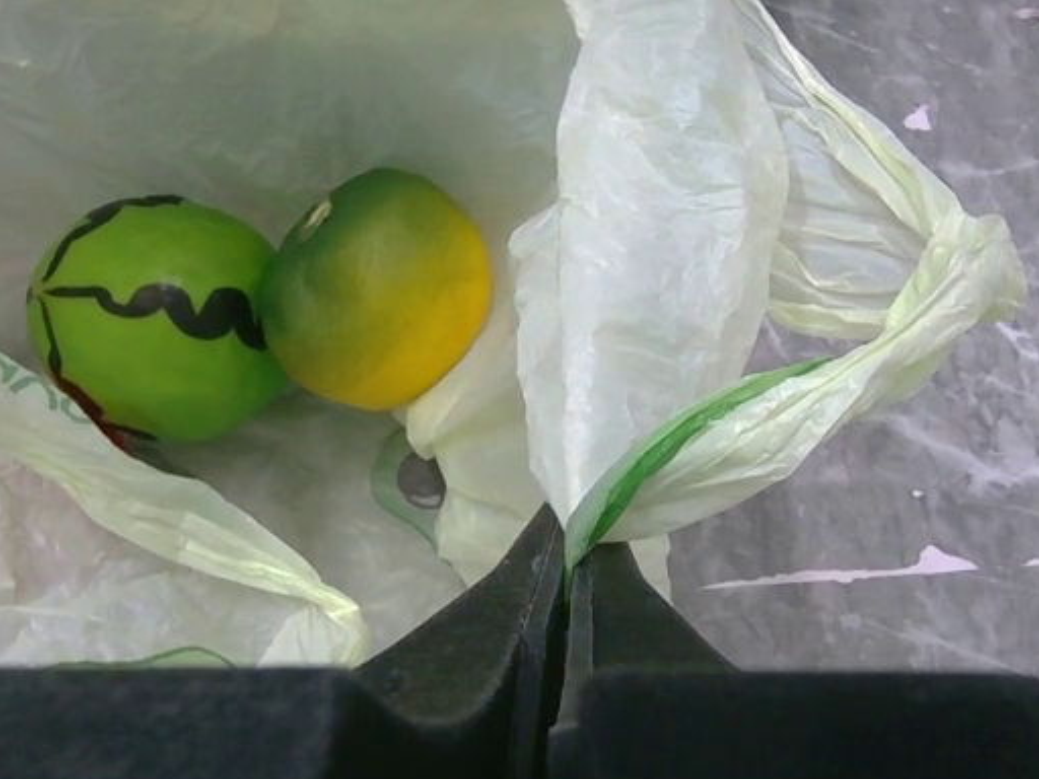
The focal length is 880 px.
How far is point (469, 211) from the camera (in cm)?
26.9
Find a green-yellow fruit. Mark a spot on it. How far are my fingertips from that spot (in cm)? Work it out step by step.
Where the fingertips would meet: at (576, 526), depth ~ 14.9 cm
Green-yellow fruit: at (376, 287), depth ~ 25.3 cm
Forward = object depth - fingertip depth = 25.3 - 14.9 = 10.4 cm
Right of the fingertips ~ -6.2 cm
Down from the fingertips ~ -5.6 cm
Straight-line distance = sqrt(forward**2 + right**2 + down**2) = sqrt(10.4**2 + (-6.2)**2 + (-5.6)**2) = 13.3 cm
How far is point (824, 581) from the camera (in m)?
0.325
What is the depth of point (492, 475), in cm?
26.4
